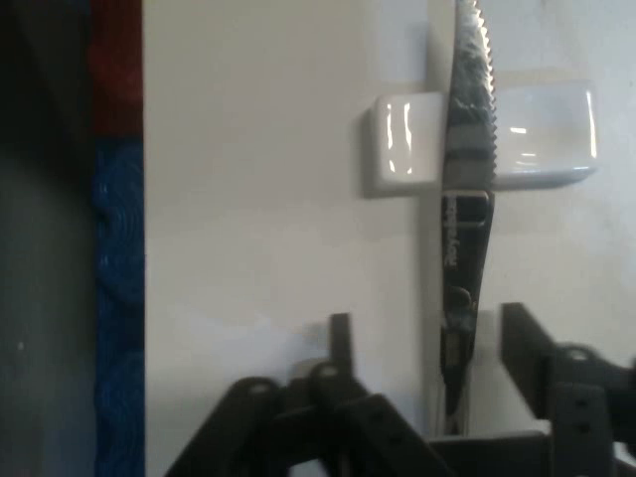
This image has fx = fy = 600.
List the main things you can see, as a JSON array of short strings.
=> ["serrated metal knife", "glossy white knife rest", "white surface", "blue patterned material", "red material", "black gripper fingers"]
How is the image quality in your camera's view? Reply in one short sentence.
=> The image is somewhat soft and grainy, with bright reflections on the shiny surfaces.
which one closer to camera, the point at (30, 292) or the point at (263, 280)?
=> The point at (263, 280).
Does the knife at (467, 229) appear deeper in the image than the point at (133, 126)?
=> No.
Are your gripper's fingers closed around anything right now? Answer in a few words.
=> No, they look open
Quick one: depth of the point at (66, 202) in cm?
=> 47.4 cm.
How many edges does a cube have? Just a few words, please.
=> Twelve edges
